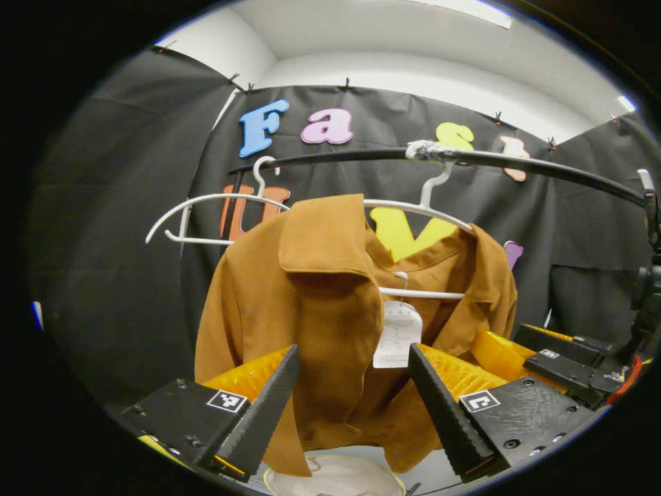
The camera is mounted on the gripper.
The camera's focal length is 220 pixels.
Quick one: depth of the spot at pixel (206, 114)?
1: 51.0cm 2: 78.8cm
2
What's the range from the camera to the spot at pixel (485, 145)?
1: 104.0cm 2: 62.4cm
2
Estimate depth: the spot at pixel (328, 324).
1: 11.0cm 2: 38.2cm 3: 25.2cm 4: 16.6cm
4
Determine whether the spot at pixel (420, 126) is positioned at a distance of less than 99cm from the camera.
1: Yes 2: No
1
